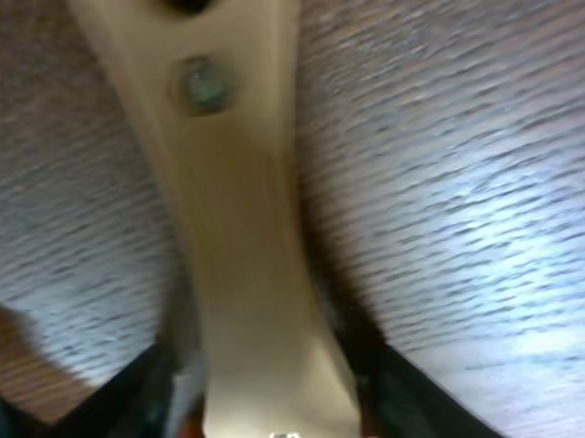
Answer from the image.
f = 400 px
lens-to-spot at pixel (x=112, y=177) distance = 7.1 cm
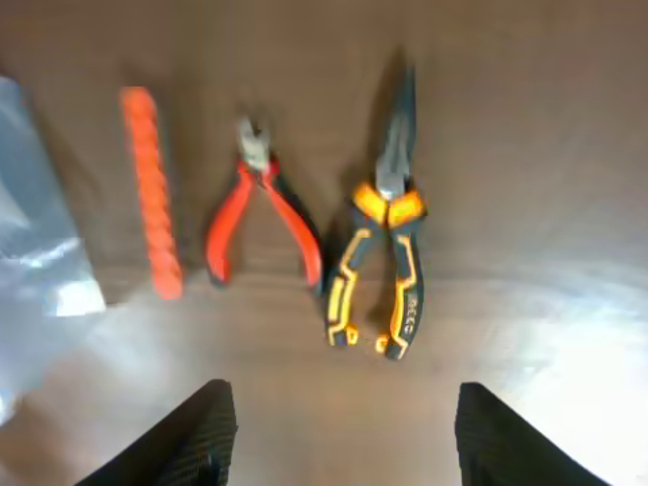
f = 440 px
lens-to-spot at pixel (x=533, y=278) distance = 24.3 cm
